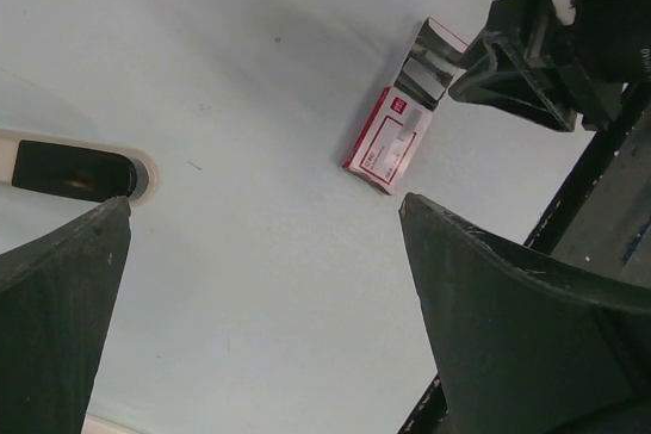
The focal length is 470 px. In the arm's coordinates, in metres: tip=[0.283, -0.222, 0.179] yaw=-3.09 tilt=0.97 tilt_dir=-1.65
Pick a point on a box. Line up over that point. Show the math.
Box: at (395, 129)
Going straight down, the gripper lands at: (225, 195)
Gap right in the picture: about 0.118 m
Gap up in the picture: about 0.045 m
Picture right, in the arm's axes = (cos(yaw), sin(yaw)) = (cos(-3.09), sin(-3.09)) = (-0.999, -0.052)
Picture up, in the arm's axes = (-sin(yaw), cos(yaw)) = (0.052, -0.999)
Move = gap right * picture right + gap up * picture up = 0.118 * (-0.999, -0.052) + 0.045 * (0.052, -0.999) = (-0.116, -0.051) m
Goal = tip + move = (0.283, -0.222) + (-0.116, -0.051) = (0.167, -0.273) m
Distance to move = sqrt((-0.116)^2 + (-0.051)^2) = 0.127 m
Lined up already (within 0.02 m)? 0.127 >= 0.02, so no
